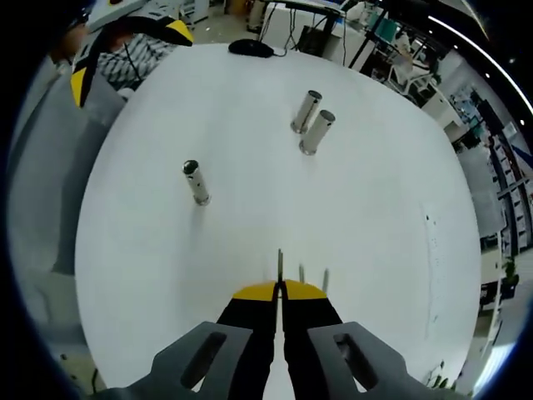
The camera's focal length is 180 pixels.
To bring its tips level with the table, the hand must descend 43 mm.
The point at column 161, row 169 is 0 mm above the table.
